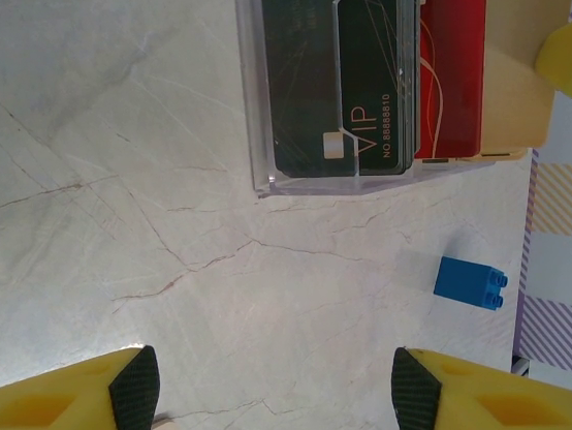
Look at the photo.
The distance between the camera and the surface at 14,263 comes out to 13 cm.
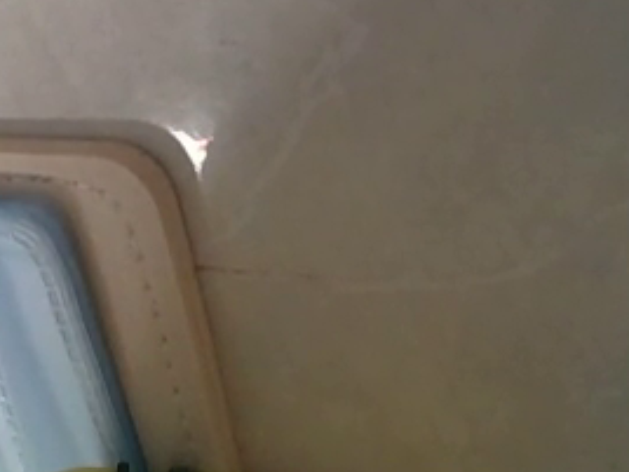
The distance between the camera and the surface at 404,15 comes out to 6 cm.
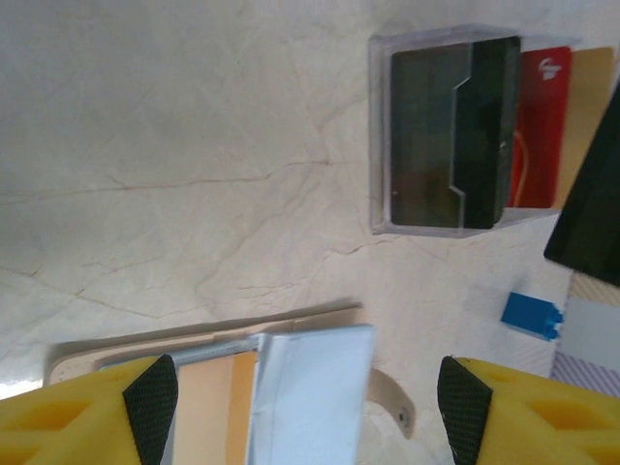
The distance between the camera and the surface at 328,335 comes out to 20 cm.
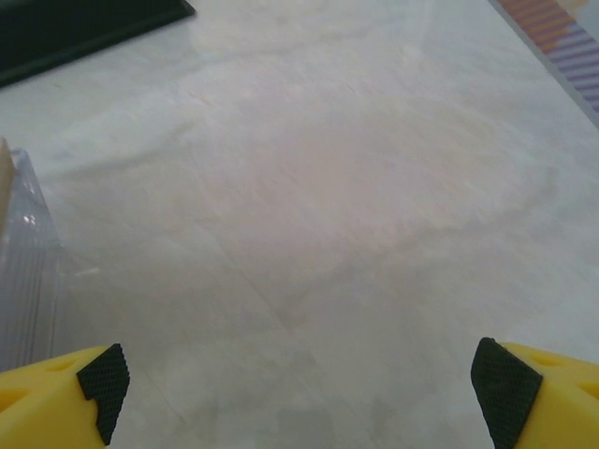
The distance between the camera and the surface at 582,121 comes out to 22 cm.
